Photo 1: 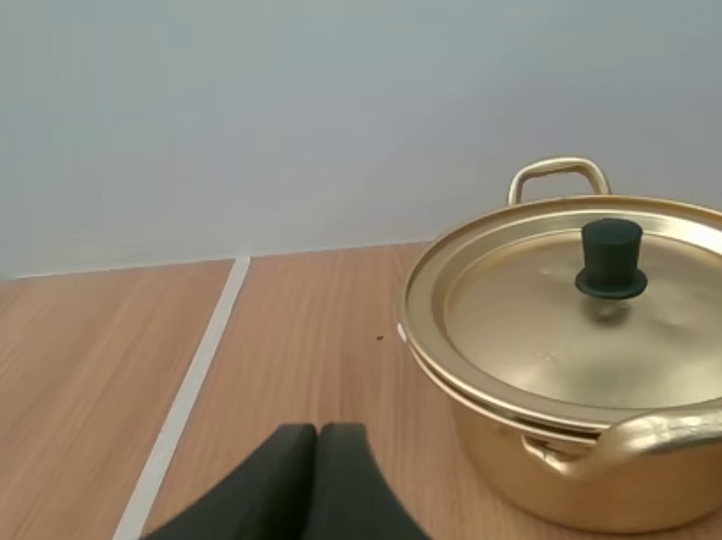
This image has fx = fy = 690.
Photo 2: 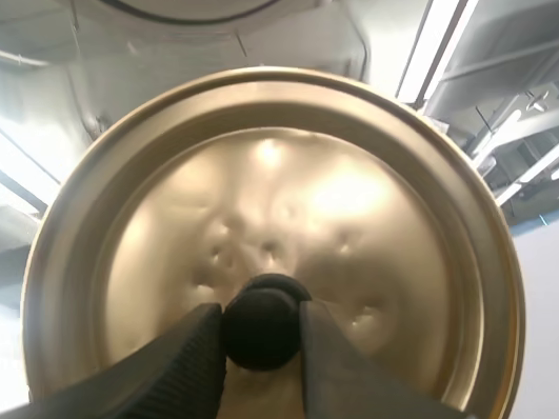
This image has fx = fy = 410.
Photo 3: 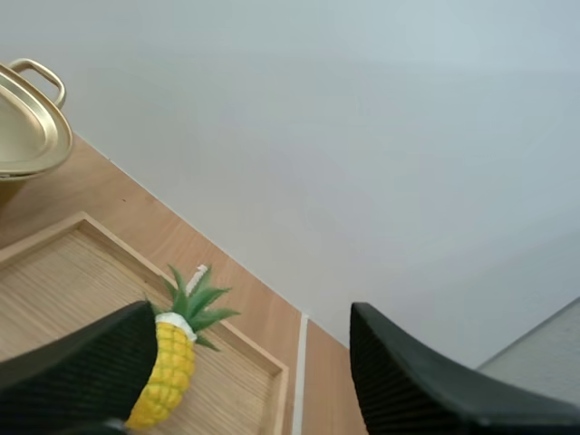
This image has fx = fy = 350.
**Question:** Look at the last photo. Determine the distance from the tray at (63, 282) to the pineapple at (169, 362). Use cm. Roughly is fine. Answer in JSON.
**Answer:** {"value_cm": 13}

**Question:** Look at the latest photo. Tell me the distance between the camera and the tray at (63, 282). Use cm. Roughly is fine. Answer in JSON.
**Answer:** {"value_cm": 28}

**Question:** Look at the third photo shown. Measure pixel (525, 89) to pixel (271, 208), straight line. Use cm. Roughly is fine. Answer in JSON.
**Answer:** {"value_cm": 33}

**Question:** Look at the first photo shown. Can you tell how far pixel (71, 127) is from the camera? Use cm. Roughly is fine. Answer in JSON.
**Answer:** {"value_cm": 47}

